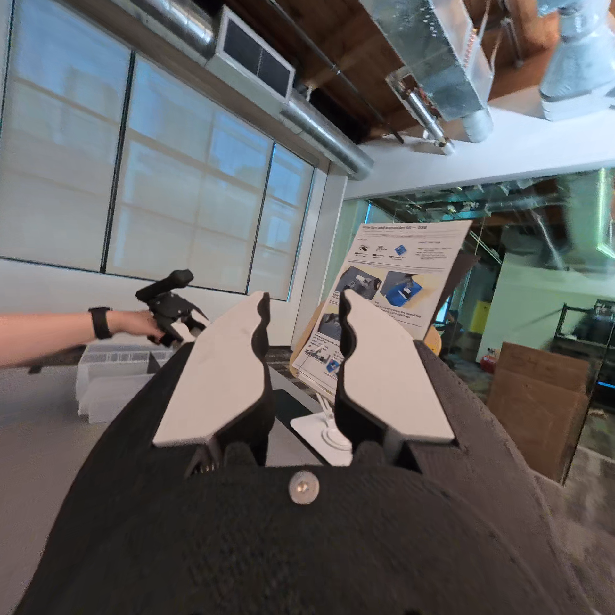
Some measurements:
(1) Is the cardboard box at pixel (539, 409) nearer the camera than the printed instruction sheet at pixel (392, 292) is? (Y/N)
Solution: N
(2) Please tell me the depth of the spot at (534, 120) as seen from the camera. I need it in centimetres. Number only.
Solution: 221.5
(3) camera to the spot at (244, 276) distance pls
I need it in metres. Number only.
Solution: 3.471
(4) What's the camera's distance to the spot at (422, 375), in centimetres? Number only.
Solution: 7.9
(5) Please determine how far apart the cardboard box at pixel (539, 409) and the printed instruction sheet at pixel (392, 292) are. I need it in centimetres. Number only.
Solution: 239.4
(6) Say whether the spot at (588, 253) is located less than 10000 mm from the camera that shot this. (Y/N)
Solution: Y
